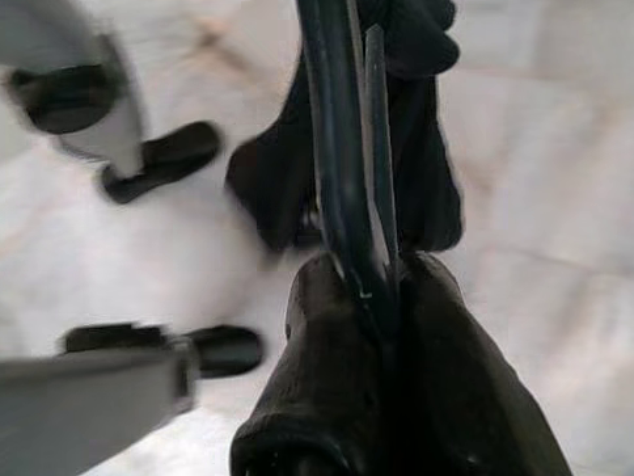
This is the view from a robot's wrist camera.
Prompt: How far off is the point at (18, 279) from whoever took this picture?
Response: About 76.8 centimeters from the camera.

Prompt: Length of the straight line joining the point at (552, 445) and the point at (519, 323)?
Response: 73.6 centimeters

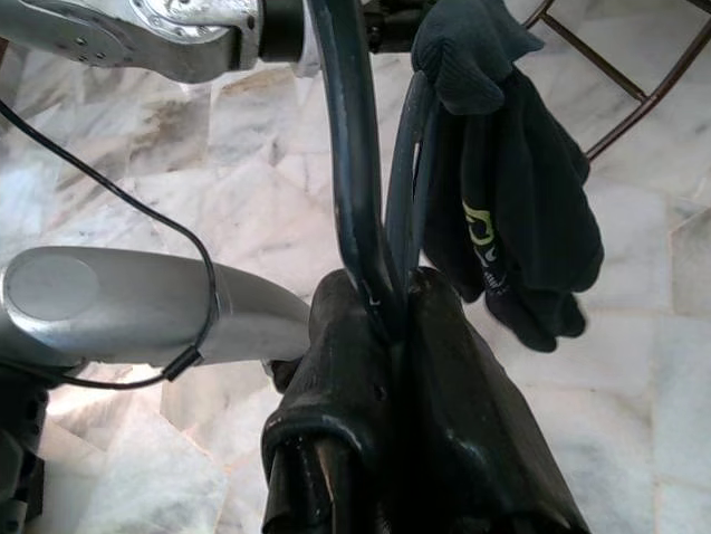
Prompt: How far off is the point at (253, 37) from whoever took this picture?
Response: About 25.3 centimeters from the camera.

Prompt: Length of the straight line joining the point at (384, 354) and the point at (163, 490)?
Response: 103.5 centimeters

